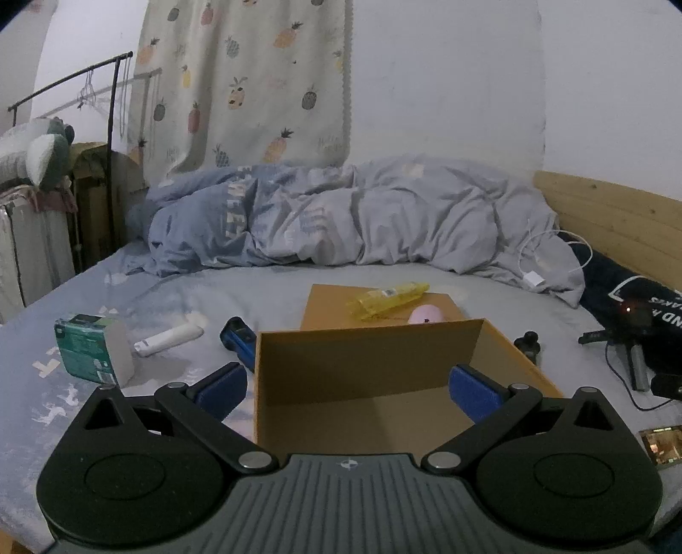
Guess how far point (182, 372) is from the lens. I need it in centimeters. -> approximately 41.4 cm
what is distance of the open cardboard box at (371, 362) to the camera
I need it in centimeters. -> approximately 36.8 cm
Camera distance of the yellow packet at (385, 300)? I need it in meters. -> approximately 0.541 m
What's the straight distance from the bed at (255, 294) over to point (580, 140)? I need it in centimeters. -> approximately 144.4 cm
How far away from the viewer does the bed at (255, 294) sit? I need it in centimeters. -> approximately 68.9 cm
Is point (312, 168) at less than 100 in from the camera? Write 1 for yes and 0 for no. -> 1
